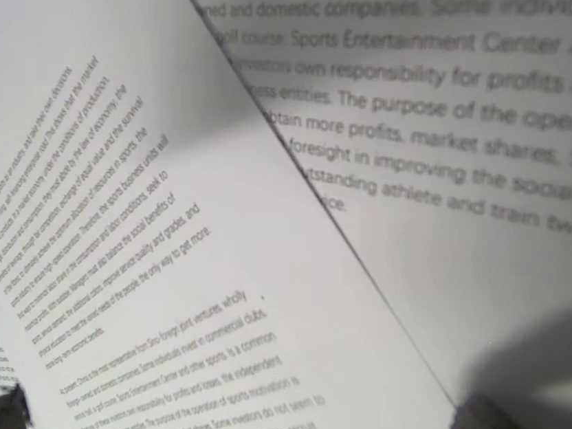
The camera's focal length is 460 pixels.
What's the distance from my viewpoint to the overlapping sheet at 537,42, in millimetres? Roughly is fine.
approx. 75 millimeters
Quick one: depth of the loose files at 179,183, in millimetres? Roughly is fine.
approx. 129 millimeters
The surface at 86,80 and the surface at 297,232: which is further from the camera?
the surface at 86,80
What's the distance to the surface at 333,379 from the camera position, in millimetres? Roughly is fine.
approx. 125 millimeters
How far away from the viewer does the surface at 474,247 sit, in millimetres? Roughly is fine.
approx. 93 millimeters
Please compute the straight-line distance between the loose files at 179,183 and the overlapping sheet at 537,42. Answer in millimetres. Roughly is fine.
approx. 90 millimeters
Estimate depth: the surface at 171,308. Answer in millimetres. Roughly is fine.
approx. 151 millimeters
